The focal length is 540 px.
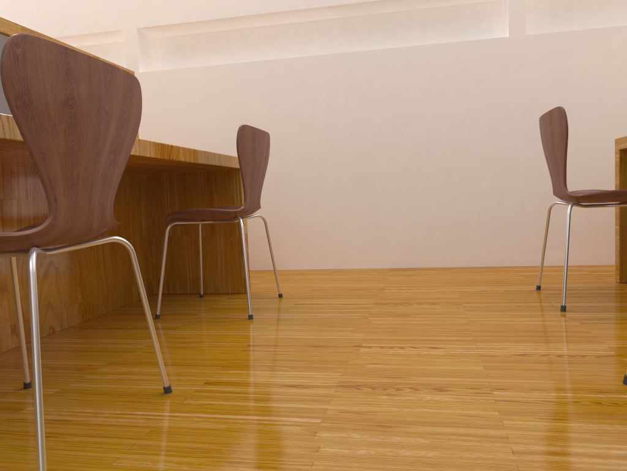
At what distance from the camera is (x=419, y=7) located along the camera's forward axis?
10.1 ft

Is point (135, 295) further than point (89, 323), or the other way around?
point (135, 295)

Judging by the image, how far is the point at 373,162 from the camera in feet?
9.95

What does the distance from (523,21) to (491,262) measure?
127 cm

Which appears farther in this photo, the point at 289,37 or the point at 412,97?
the point at 289,37

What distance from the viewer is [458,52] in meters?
2.90

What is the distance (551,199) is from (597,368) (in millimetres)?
1793

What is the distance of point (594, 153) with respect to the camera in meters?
2.80

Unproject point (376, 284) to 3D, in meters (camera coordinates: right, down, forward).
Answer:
(0.29, 0.23, 2.52)

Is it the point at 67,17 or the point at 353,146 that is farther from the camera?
the point at 67,17

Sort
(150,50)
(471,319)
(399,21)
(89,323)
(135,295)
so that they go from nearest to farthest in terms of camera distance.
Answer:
(471,319) → (89,323) → (135,295) → (399,21) → (150,50)

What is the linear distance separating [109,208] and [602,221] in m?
2.58

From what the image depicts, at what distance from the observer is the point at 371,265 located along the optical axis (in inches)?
121

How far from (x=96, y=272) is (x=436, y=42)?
7.36ft

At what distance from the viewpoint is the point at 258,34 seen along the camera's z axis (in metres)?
3.33

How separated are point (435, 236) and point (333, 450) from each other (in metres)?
2.21

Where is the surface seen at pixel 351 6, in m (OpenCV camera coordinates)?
(0.21, -1.28, 3.03)

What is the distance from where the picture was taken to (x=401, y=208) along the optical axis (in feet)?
9.91

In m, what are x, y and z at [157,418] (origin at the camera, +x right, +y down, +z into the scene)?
(-0.31, 0.36, 1.07)

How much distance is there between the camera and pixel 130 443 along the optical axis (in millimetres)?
964

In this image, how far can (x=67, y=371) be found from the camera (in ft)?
4.59

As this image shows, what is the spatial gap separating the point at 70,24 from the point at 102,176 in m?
2.81

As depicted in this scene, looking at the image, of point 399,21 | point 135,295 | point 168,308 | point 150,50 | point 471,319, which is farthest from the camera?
point 150,50
